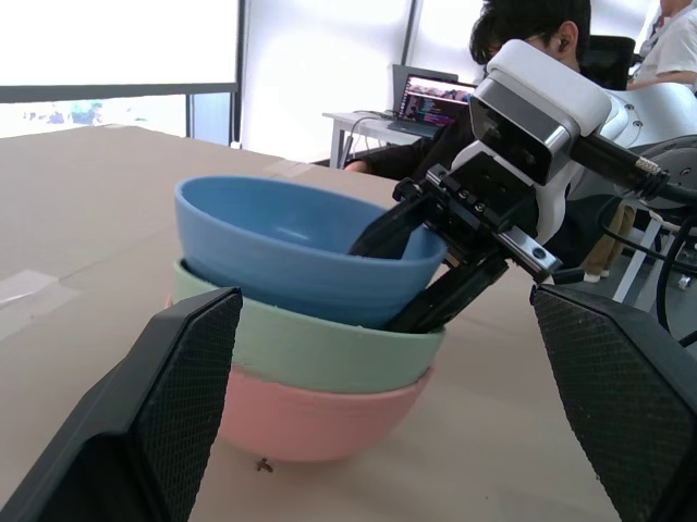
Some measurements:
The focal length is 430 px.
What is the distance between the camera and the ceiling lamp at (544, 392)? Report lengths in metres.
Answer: not in this picture
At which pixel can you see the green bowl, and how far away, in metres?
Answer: (305, 351), 0.159 meters
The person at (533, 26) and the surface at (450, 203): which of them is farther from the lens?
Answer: the person at (533, 26)
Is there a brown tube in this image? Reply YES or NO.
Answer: NO
